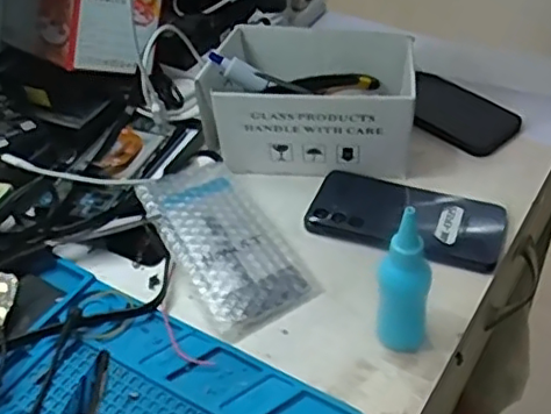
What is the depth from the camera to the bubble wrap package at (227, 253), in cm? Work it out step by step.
Edge pixels: (185, 169), (276, 319)
Real span across the view ≈ 14.6 cm
Span in pixels = √((276 − 185)² + (319 − 169)²) = 175 px
Focal length ≈ 670 px
Distance = focal length × real span ÷ span in pixels = 670 × 14.6 ÷ 175 = 55.9 cm
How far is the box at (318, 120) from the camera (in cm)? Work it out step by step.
Edge pixels: (198, 102), (414, 102)
Real span across the view ≈ 20.6 cm
Span in pixels = 414 − 198 = 216 px
Distance = focal length × real span ÷ span in pixels = 670 × 20.6 ÷ 216 = 63.9 cm
